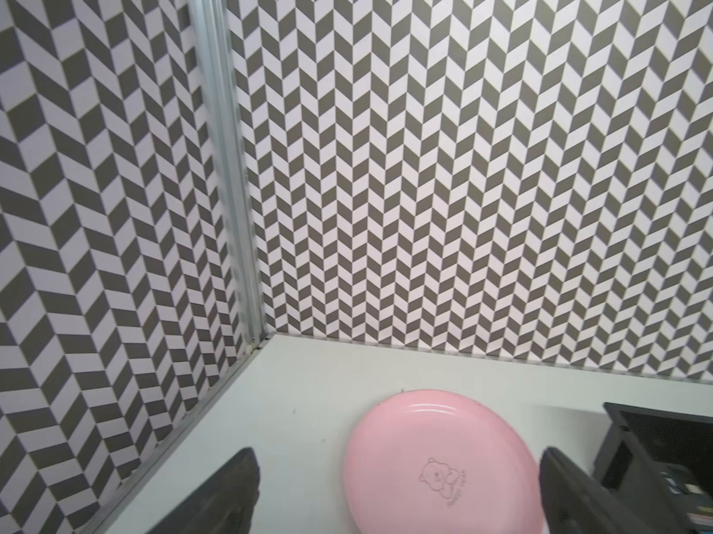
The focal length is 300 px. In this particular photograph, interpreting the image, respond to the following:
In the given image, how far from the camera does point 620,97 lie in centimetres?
37.4

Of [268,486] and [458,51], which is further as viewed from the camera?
[458,51]

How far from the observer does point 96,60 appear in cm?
32.5

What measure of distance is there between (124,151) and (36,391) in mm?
227

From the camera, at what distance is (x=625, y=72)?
36.6 centimetres

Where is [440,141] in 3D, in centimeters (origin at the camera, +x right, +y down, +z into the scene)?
(12.6, -16.9, 43.7)

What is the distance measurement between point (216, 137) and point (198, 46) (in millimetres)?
100

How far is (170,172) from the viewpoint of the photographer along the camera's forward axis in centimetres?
41.1

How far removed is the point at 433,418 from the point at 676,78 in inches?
20.09

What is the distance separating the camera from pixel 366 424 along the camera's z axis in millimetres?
340

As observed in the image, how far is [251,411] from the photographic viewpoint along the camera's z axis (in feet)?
1.28

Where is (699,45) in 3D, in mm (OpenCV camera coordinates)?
(419, -257, 342)

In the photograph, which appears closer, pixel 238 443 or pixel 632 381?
pixel 238 443

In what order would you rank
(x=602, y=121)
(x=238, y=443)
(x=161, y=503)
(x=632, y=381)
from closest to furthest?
(x=161, y=503) → (x=238, y=443) → (x=602, y=121) → (x=632, y=381)

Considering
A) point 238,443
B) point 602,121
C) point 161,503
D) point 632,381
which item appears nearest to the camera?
point 161,503

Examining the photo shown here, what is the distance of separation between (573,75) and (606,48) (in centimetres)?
4.2

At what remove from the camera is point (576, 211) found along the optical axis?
1.391 feet

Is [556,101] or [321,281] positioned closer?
[556,101]

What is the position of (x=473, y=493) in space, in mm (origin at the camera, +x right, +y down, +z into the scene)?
(120, 216, 279)

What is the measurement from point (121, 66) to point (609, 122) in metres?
0.58

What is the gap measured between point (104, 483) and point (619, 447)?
0.54m

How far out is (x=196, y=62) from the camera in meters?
0.44

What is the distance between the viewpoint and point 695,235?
39.7 cm
